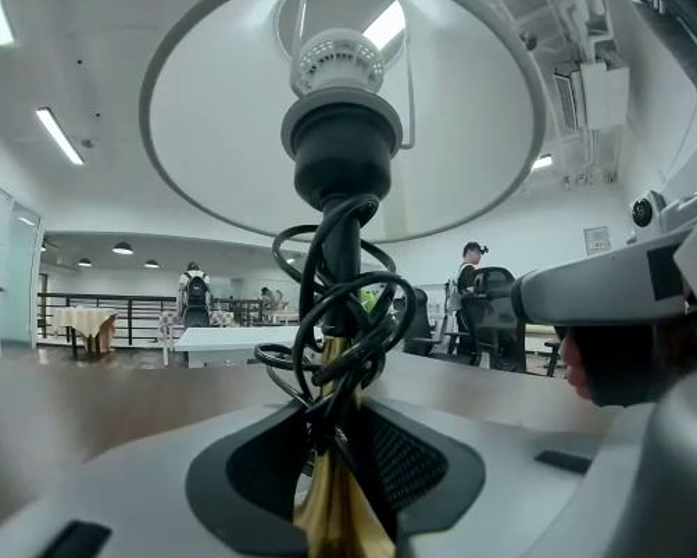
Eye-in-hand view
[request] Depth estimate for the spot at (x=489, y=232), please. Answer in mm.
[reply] Roughly 3898 millimetres.
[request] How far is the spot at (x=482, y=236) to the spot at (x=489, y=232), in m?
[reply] Roughly 0.164 metres.
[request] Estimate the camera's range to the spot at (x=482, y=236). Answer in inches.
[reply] Close to 157.7 inches.
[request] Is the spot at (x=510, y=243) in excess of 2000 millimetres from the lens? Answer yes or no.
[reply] Yes
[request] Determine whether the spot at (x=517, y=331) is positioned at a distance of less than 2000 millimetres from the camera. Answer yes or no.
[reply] Yes
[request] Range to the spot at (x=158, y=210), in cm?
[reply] Close to 285.1 centimetres.
